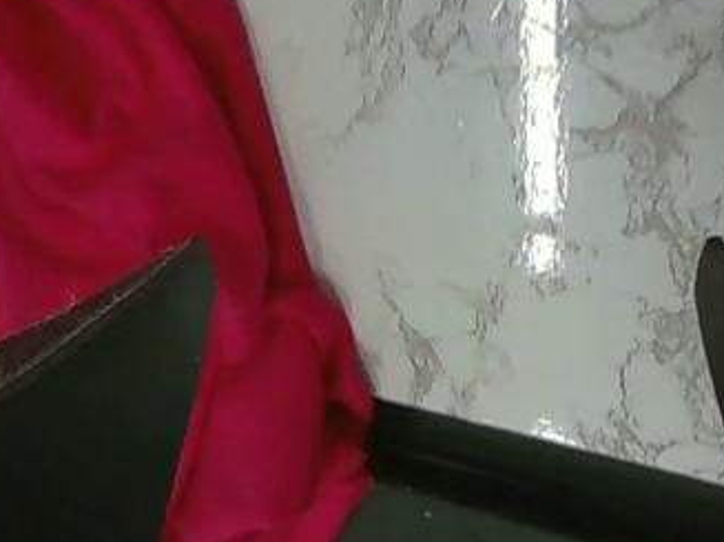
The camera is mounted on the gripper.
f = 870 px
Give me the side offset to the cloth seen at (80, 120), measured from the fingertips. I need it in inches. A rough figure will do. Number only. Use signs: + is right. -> -5
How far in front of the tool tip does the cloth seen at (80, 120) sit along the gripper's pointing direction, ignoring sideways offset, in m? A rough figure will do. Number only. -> 0.12
